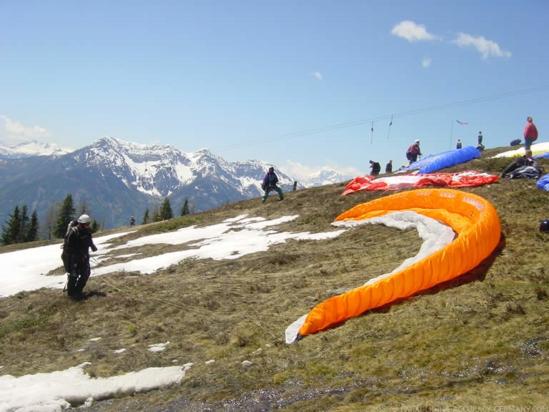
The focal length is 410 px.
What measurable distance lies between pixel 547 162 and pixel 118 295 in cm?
2224

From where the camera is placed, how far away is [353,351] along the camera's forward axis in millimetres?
6938

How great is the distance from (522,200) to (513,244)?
5.65m

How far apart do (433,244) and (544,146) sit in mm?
23738

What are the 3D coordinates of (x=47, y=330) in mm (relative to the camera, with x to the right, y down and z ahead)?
(-5942, 3266, 10773)

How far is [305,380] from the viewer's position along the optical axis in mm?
6203

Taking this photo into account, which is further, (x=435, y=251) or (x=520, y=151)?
(x=520, y=151)

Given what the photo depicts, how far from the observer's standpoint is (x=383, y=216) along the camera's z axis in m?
17.2

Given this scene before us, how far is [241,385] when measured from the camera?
6461mm

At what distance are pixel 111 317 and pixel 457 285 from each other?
29.1 feet

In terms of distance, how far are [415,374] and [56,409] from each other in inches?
222

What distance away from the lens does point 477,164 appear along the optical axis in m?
25.4

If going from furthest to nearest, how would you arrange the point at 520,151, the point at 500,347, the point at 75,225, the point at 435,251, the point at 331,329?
the point at 520,151
the point at 75,225
the point at 435,251
the point at 331,329
the point at 500,347

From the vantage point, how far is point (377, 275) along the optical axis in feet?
35.5

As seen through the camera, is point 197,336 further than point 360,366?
Yes

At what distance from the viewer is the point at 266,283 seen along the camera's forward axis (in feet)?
40.5

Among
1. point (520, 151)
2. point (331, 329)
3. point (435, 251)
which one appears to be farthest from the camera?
point (520, 151)

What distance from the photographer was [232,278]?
1345cm

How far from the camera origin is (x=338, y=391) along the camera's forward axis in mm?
5672

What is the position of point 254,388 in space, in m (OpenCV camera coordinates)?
(-0.30, 2.77, 6.24)

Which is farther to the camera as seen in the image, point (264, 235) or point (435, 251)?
point (264, 235)

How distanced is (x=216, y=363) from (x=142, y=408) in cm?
161

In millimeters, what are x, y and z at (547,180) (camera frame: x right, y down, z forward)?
(10871, -1009, 16359)
